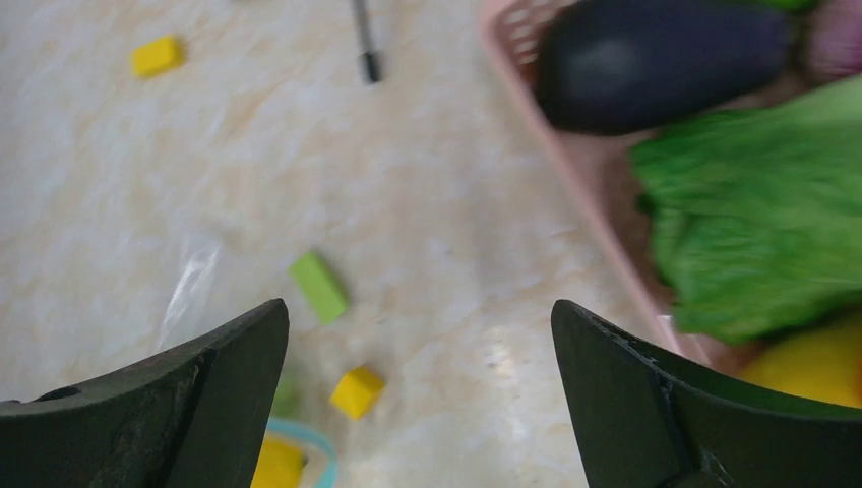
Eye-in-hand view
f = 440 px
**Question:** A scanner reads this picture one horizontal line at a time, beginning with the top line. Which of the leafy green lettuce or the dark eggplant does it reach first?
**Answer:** the dark eggplant

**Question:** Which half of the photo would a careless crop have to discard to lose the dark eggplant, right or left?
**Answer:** right

